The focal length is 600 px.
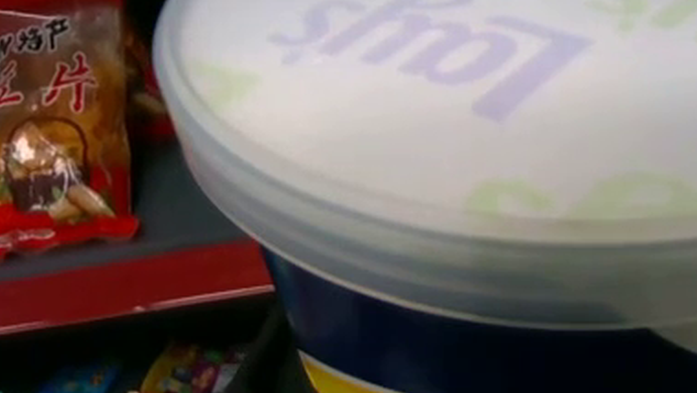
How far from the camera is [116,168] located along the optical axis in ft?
1.641

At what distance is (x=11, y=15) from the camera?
553 mm

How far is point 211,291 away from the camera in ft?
1.438

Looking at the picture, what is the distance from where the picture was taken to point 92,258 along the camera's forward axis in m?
0.466

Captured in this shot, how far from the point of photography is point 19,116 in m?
0.504

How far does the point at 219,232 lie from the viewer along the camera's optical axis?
0.443m

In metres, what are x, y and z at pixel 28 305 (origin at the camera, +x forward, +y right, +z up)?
(0.477, -0.232, -0.082)

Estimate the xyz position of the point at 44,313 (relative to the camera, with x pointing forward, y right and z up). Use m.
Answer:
(0.476, -0.220, -0.088)

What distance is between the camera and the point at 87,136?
49.5cm

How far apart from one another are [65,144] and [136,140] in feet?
0.285

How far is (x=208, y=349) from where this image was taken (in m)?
0.910

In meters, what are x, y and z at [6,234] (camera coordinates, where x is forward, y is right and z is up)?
(0.494, -0.253, -0.030)

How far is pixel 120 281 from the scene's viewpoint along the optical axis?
17.93 inches
